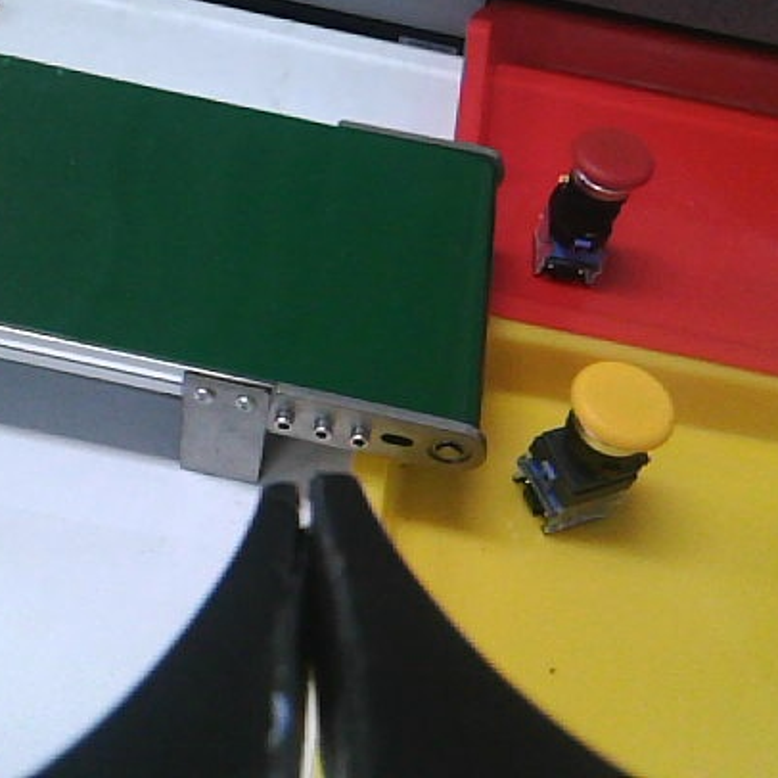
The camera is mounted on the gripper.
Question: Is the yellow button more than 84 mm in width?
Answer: No.

